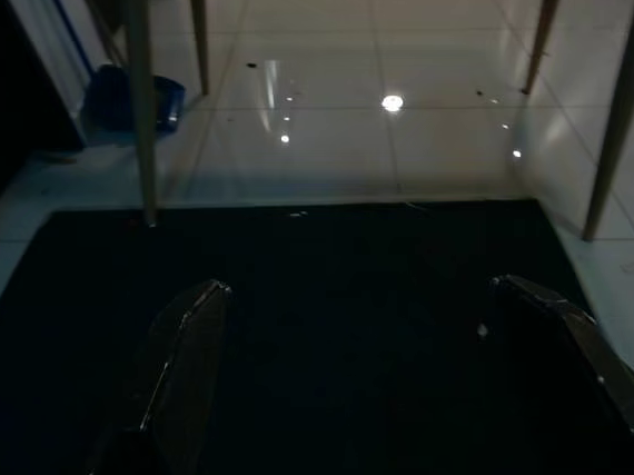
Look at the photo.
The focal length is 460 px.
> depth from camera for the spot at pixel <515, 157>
125.8 centimetres
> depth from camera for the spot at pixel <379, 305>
94.8 centimetres
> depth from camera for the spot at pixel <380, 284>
98.2 centimetres
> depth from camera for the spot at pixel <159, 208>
116.2 centimetres
